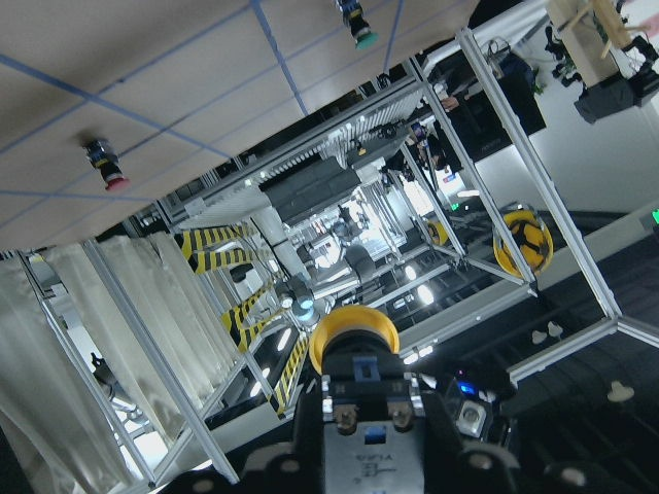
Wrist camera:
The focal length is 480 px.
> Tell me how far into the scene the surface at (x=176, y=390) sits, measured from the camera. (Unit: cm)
143.4 cm
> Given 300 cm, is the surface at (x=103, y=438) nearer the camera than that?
yes
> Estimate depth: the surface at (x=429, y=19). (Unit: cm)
106.9 cm
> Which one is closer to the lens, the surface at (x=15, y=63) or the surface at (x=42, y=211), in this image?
the surface at (x=15, y=63)
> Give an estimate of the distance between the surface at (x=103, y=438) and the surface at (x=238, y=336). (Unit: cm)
77.9 cm
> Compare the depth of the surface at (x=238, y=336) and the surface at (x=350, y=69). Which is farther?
the surface at (x=238, y=336)
